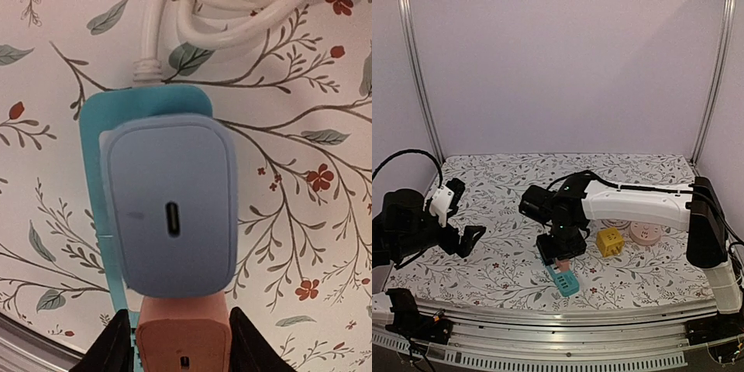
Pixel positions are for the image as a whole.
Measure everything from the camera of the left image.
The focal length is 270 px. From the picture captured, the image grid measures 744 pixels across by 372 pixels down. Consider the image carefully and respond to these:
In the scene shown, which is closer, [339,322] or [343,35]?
[343,35]

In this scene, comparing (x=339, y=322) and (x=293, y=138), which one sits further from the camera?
(x=339, y=322)

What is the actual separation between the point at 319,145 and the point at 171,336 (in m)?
0.111

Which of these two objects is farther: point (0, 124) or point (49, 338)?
point (49, 338)

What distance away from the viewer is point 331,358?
0.174 m

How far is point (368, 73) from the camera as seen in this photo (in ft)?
0.362

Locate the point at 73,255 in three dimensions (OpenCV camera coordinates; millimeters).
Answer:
(-65, 40, 141)

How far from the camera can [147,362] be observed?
6.9 centimetres

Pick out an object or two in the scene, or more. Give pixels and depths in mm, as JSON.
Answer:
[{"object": "larger lavender charger", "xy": [168, 218], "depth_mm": 55}]

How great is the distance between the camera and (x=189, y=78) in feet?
0.372

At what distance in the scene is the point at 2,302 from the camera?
0.155 meters

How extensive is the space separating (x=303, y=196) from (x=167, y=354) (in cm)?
10.2

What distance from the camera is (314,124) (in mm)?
119

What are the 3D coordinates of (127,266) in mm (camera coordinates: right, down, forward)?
(-14, 19, 59)

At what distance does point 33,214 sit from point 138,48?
106 millimetres

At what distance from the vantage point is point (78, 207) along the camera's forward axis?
0.132m

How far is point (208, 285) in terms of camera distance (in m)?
0.061

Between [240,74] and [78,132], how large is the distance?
0.082m
